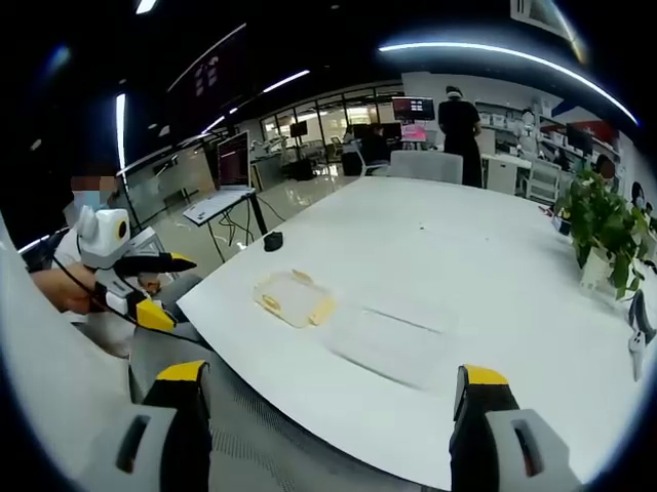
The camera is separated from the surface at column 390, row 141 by 296 centimeters.
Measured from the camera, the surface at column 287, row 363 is 32 centimeters away.
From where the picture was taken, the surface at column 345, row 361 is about 31 centimeters away.
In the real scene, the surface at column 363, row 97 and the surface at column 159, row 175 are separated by 562 centimeters, point to point.
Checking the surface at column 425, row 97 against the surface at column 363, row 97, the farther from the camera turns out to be the surface at column 363, row 97.
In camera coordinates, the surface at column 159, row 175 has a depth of 403 centimeters.
